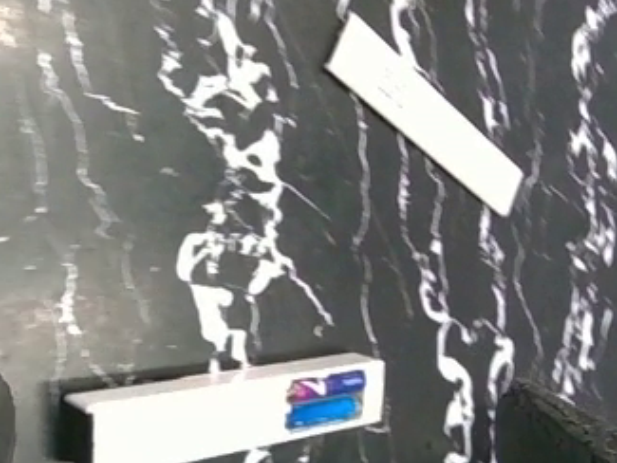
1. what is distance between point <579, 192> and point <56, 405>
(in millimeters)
349 mm
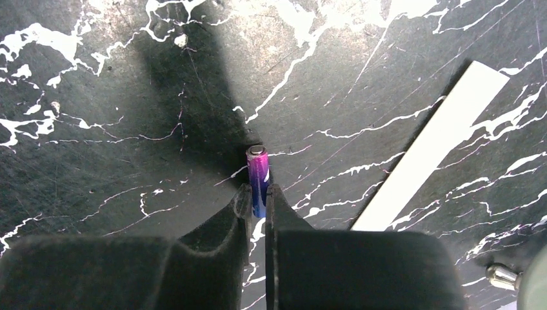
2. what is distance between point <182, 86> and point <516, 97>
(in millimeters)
190 mm
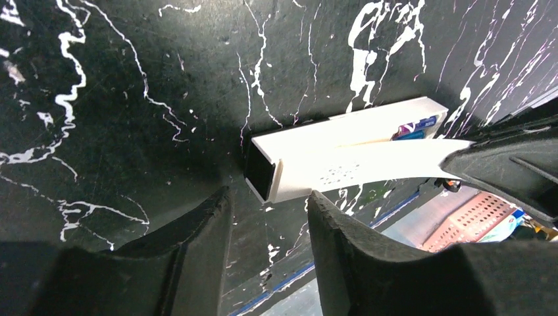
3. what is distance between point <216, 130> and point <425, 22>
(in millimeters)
131 mm
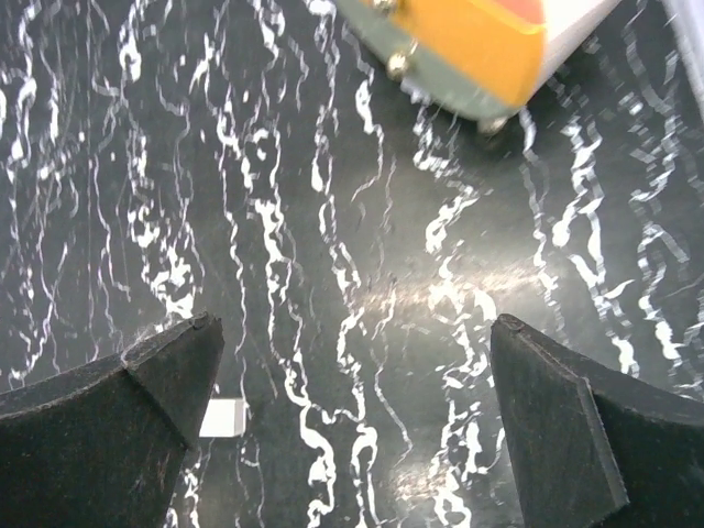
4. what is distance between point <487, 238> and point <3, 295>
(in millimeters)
490 mm
